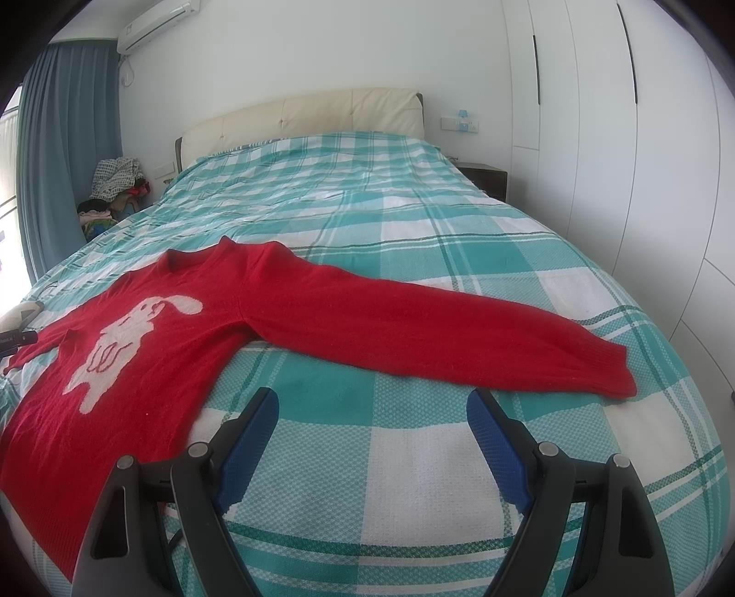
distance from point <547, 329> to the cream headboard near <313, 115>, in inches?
Roughly 64.3 inches in a straight line.
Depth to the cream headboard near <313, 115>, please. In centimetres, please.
It's 127.3 centimetres away.
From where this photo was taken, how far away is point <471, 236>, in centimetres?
About 33.9 centimetres from the camera.
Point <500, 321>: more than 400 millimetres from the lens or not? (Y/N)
N
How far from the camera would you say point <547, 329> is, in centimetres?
Roughly 20.2 centimetres from the viewpoint.
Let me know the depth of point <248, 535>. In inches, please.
I'd say 3.9 inches.
